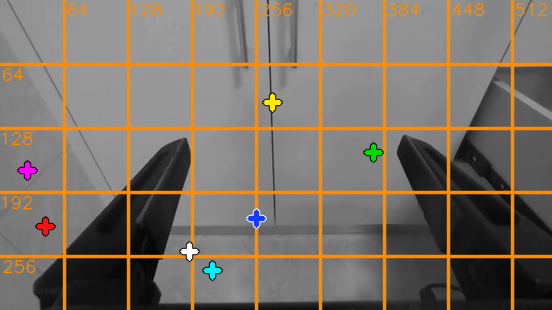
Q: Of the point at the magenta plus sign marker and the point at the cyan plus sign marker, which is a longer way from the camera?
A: the point at the cyan plus sign marker
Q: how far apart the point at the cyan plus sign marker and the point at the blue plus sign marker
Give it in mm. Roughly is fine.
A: 214 mm
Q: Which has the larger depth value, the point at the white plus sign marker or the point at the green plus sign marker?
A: the point at the white plus sign marker
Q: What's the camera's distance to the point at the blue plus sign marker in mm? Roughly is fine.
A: 783 mm
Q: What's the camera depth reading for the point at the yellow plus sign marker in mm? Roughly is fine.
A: 548 mm
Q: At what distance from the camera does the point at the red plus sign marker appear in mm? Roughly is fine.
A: 551 mm
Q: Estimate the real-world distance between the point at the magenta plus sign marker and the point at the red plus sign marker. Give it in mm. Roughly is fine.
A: 119 mm
